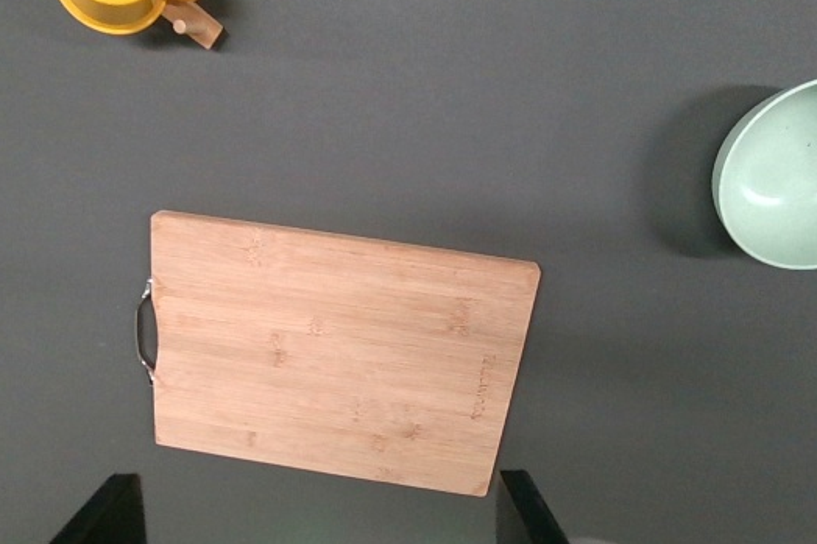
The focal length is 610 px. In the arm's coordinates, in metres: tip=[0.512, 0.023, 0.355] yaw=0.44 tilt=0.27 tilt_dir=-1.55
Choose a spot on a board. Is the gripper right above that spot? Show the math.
Board: at (339, 354)
Going straight down, the gripper lands at: (395, 213)
Error right in the image ≈ -0.050 m
Error up in the image ≈ -0.127 m
Image right, in the arm's axes = (cos(yaw), sin(yaw)) = (cos(0.44), sin(0.44)) = (0.905, 0.426)
Image up, in the arm's axes = (-sin(yaw), cos(yaw)) = (-0.426, 0.905)
Move = error right × image right + error up × image up = -0.050 × (0.905, 0.426) + (-0.127) × (-0.426, 0.905) = (0.009, -0.136) m
Goal = tip + move = (0.512, 0.023) + (0.009, -0.136) = (0.521, -0.113) m
Length of the move = √(0.009² + (-0.136)²) = 0.136 m
Lined up (within 0.02 m)? 0.136 ≥ 0.02, so no
